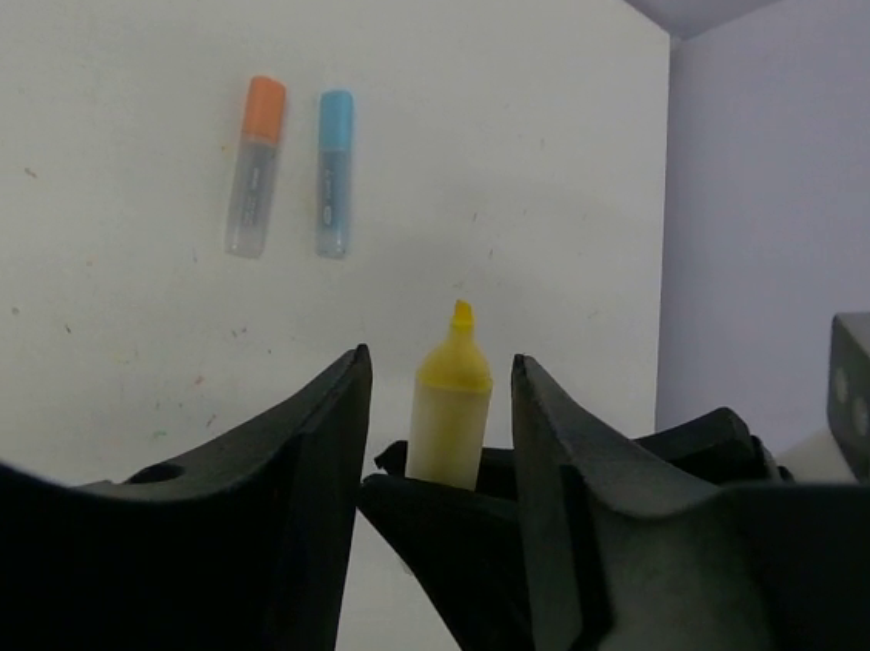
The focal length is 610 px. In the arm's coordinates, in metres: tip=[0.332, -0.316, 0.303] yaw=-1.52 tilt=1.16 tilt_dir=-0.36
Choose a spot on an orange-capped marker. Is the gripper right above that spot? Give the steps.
Orange-capped marker: at (268, 94)
Spot straight below the gripper: (441, 366)
Offset right in the image ~ 0.058 m (measured parallel to the ground, though from here the point appears left of the landing spot)
Offset up in the image ~ 0.175 m
Image right, in the arm's axes = (cos(yaw), sin(yaw)) = (cos(-1.52), sin(-1.52)) = (0.051, -0.999)
Image up, in the arm's axes = (-sin(yaw), cos(yaw)) = (0.999, 0.051)
Move = offset right * image right + offset up * image up = 0.058 * (0.051, -0.999) + 0.175 * (0.999, 0.051) = (0.178, -0.049) m
New position = tip + move = (0.332, -0.316) + (0.178, -0.049) = (0.510, -0.365) m
Distance to move = sqrt(0.178**2 + (-0.049)**2) = 0.185 m
Lined up (within 0.02 m)? 0.185 >= 0.02, so no
